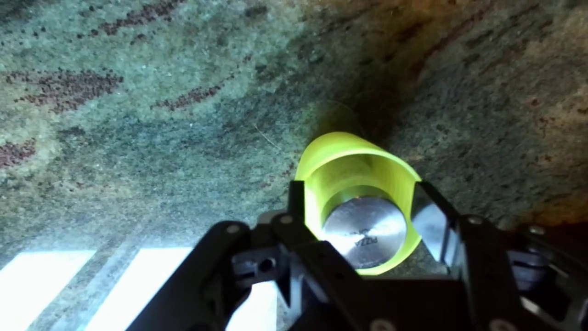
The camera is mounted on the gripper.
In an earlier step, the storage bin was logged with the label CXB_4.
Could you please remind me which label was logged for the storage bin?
The storage bin was logged with the label CXB_4.
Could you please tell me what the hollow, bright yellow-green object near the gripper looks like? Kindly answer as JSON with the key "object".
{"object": "cup"}
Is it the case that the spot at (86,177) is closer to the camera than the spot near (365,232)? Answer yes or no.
No
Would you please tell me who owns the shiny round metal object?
Can't tell from the photo
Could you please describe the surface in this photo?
A mottled, stone-like surface
